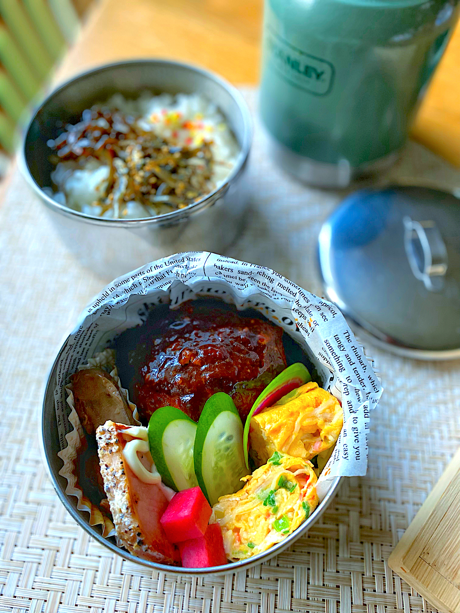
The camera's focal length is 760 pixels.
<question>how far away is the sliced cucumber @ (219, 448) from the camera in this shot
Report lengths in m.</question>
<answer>0.302</answer>
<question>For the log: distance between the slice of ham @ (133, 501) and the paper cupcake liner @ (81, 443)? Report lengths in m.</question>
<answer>0.045</answer>
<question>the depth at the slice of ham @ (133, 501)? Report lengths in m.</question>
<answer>0.283</answer>
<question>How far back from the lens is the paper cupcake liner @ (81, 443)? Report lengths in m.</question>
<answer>0.316</answer>
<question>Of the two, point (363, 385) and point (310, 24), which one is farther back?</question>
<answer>point (310, 24)</answer>
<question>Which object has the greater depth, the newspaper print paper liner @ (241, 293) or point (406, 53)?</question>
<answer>point (406, 53)</answer>
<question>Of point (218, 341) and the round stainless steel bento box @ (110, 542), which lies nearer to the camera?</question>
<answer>round stainless steel bento box @ (110, 542)</answer>
